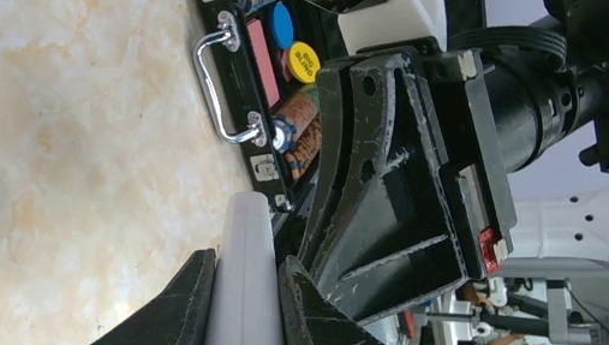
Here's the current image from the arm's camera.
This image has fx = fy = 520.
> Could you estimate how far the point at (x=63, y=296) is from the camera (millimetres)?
302 mm
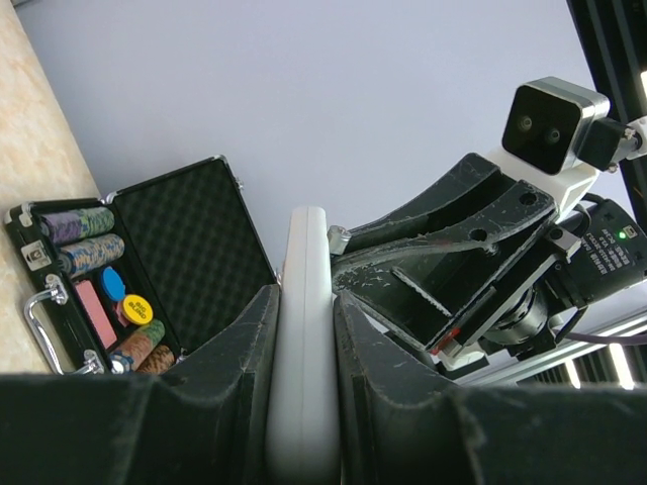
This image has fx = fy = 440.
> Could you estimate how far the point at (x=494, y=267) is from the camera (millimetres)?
224 mm
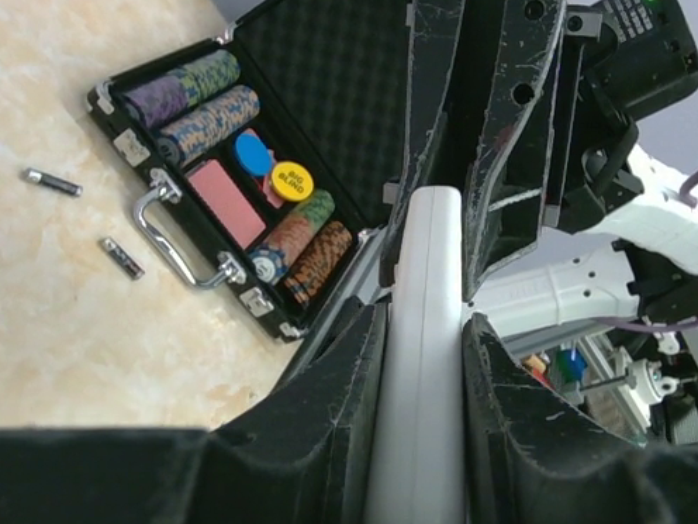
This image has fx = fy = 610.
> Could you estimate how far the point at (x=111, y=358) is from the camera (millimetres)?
502 mm
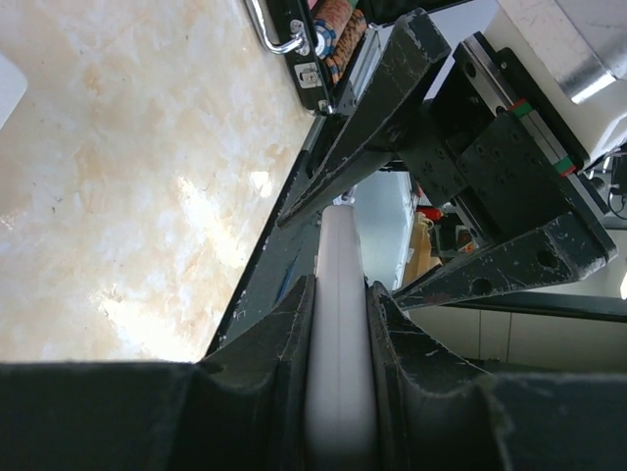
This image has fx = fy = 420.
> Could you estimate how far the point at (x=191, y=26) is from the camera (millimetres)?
324 mm
